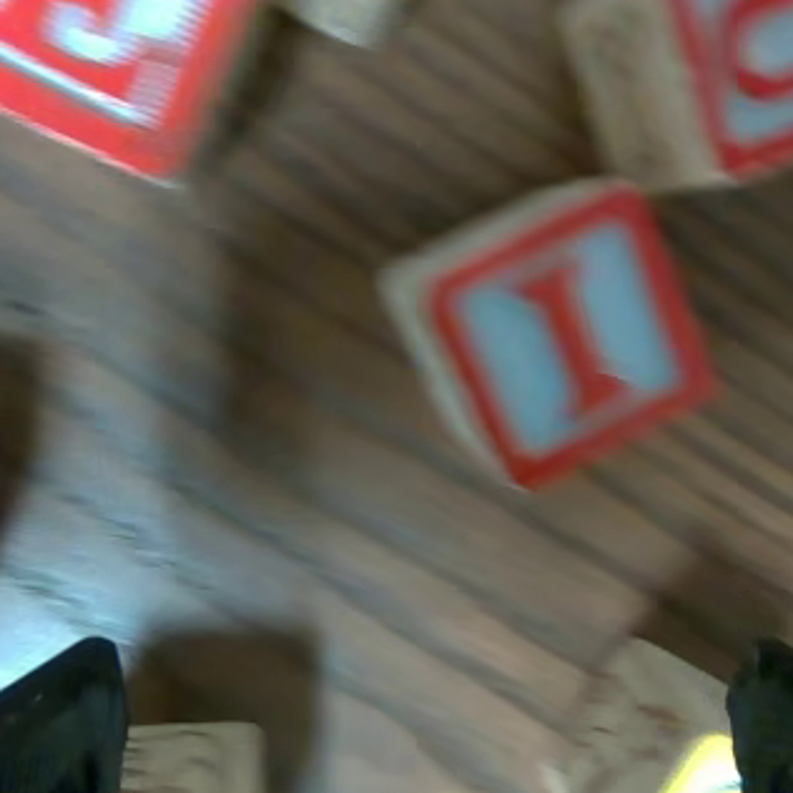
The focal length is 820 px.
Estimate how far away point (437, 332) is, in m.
0.098
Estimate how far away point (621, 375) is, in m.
0.103
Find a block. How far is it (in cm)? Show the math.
Position in the image: (543, 312)
Opposite edges: (495, 213), (611, 446)
Size in pixels = √((611 − 495)² + (446 − 213)²) = 260 px
Physical size ≈ 3.3 cm
Depth = focal length × physical size / size in pixels = 820 × 3.3 / 260 = 10.4 cm
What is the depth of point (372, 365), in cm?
12.8
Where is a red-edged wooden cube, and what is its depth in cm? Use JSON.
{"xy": [91, 36], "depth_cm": 8.5}
